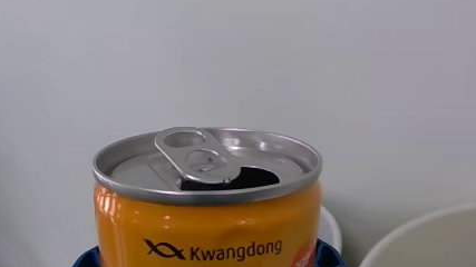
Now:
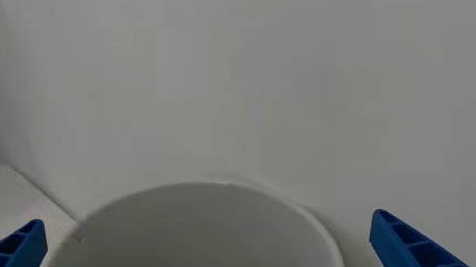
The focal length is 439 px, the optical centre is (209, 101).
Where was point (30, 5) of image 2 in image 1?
[7, 111]
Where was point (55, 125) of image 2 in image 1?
[51, 213]
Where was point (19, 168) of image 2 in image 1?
out of view
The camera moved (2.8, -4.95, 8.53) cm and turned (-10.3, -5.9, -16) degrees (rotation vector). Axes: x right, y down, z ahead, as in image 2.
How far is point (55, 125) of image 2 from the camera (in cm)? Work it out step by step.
Match in image 1: (51, 213)
Lens distortion: small
With the camera's turn undone = (51, 213) rotated by (10.3, 5.9, 16) degrees = (90, 92)
Shift in x = 90 - 55 = 35 px
Pixels from centre = 90 - 209 = -119 px
Depth = (focal length * move right - pixels from centre * move ahead) / shift = (439 * 2.8 - (-119) * 8.53) / 35 = (1229.2 - (-1015.07)) / 35 = 2244.27 / 35 = 64.1 cm
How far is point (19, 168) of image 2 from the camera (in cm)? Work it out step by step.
Match in image 1: out of view, so can't triangulate
Depth ≈ 80.9 cm
